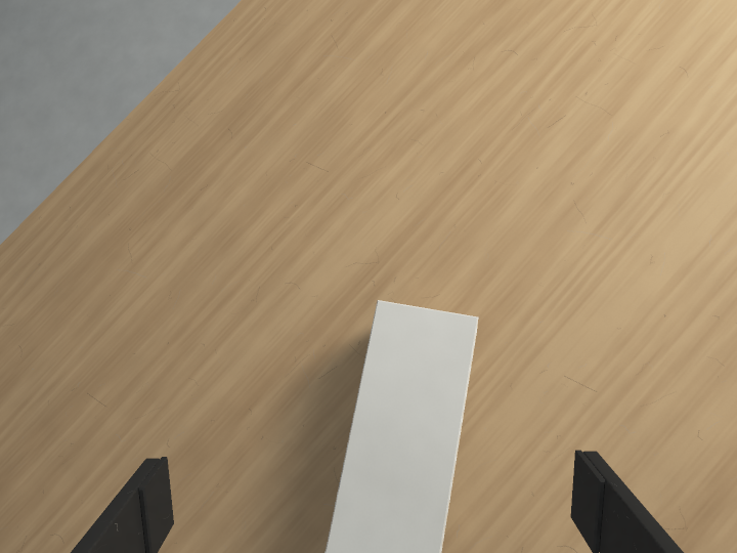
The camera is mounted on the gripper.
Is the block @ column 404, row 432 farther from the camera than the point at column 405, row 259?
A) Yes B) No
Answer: B) No
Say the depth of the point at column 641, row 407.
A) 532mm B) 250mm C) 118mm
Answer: B) 250mm
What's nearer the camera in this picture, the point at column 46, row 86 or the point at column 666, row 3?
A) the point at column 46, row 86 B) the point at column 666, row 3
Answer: B) the point at column 666, row 3
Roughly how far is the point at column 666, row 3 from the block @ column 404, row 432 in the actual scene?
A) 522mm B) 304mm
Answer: B) 304mm
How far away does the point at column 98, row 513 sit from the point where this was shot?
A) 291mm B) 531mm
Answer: A) 291mm
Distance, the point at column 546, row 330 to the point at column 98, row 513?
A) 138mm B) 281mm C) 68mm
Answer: B) 281mm
